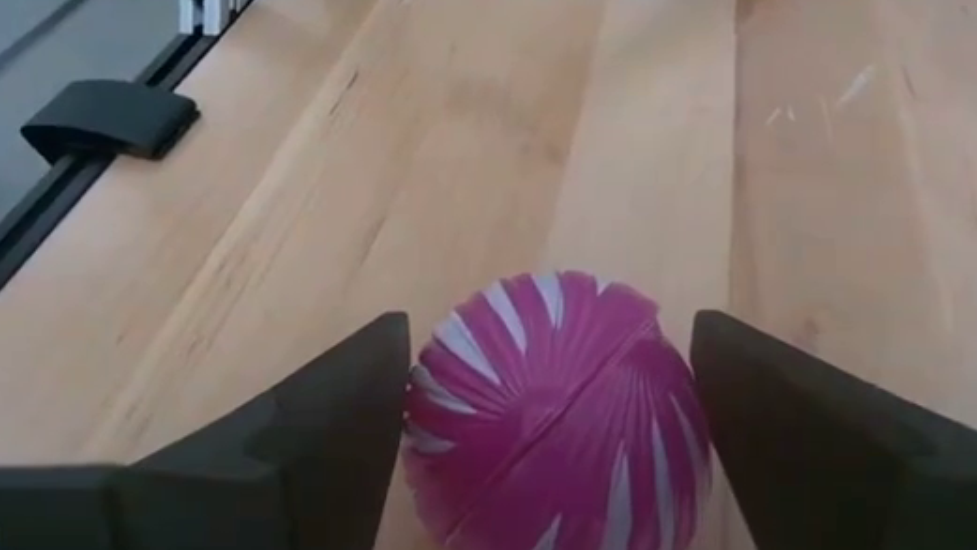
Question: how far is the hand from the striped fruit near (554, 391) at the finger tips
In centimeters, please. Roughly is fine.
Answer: 2

